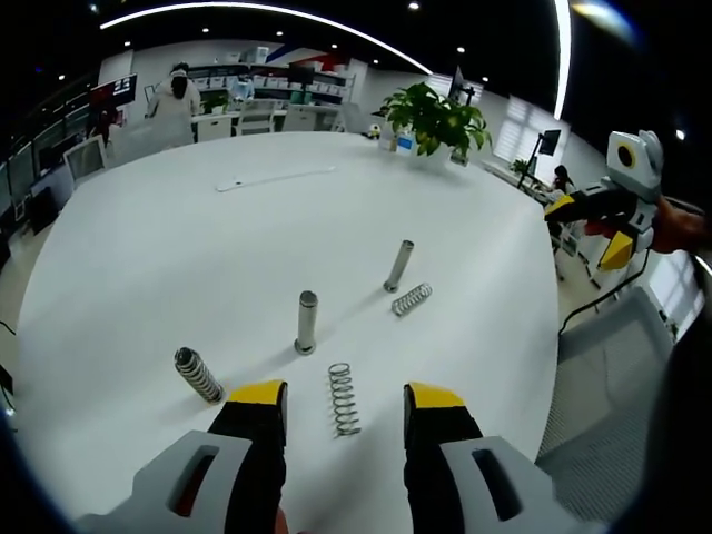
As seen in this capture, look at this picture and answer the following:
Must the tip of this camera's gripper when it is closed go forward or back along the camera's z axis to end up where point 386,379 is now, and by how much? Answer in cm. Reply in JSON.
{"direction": "forward", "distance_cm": 5.4}

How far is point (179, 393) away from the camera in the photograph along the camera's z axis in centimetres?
12.1

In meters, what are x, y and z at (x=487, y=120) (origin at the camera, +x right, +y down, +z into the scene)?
(3.172, -3.639, 3.853)

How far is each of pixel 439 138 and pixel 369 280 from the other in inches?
26.40

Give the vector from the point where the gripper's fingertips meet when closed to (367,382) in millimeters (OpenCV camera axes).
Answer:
(9, 21, 50)

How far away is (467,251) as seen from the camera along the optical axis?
0.35 metres

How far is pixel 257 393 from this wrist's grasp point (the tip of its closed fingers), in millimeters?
53

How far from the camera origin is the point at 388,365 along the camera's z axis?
0.18 m

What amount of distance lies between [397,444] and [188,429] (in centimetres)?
14.4

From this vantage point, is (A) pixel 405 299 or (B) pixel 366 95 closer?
(A) pixel 405 299

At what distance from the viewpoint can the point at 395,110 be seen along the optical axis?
0.68 meters

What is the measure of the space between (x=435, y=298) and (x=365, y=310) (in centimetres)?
8.8

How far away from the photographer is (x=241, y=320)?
18.3 centimetres

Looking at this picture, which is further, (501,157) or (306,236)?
(501,157)

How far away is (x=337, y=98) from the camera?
501.4 centimetres

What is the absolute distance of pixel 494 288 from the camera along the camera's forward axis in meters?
0.29

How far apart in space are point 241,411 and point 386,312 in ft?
0.56

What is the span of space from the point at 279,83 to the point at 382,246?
5697 millimetres

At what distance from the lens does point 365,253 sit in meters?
0.29

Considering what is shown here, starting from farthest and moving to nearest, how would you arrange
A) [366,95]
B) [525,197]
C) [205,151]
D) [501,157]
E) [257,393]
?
[366,95] > [501,157] > [525,197] > [205,151] > [257,393]

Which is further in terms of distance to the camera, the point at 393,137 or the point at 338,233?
the point at 393,137

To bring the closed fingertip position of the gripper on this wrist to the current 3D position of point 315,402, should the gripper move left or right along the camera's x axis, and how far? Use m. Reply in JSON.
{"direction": "left", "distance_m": 0.028}

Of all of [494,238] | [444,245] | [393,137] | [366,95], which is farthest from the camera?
[366,95]

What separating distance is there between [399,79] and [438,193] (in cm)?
682.1

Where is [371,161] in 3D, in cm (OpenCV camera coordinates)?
(6.4, -36.9, 68.3)

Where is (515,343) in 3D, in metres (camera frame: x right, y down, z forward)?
(0.194, 0.077, 0.220)

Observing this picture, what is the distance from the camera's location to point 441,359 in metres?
0.19
